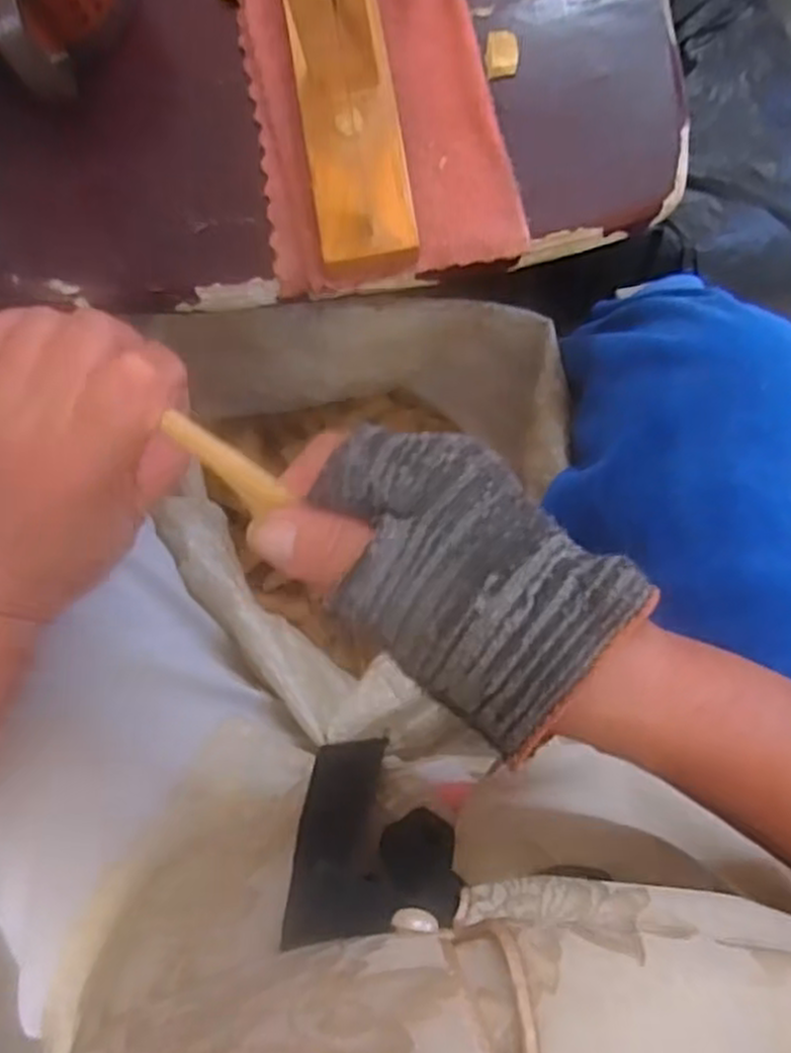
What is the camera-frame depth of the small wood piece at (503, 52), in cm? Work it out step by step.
Opposite edges: (502, 29), (502, 79)
Actual size across the view ≈ 2.6 cm
Size in the image = 79 - 29 = 50 px
Focal length ≈ 810 px
Distance from the camera = focal length * actual size / size in the image = 810 * 2.6 / 50 = 42.1 cm
